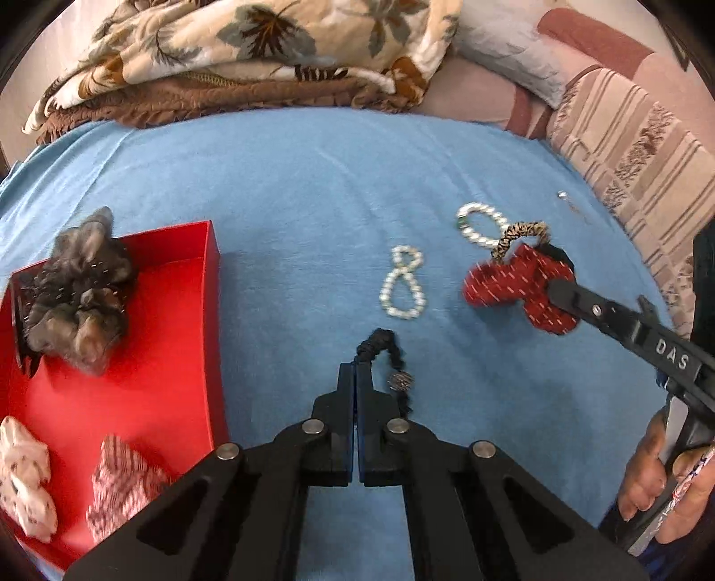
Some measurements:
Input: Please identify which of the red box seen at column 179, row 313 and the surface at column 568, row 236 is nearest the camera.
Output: the red box seen at column 179, row 313
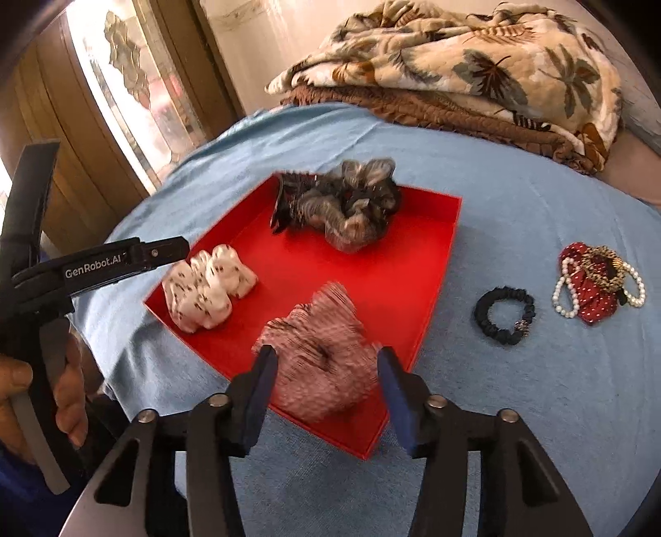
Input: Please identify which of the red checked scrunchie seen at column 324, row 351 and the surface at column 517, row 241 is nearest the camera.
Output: the red checked scrunchie seen at column 324, row 351
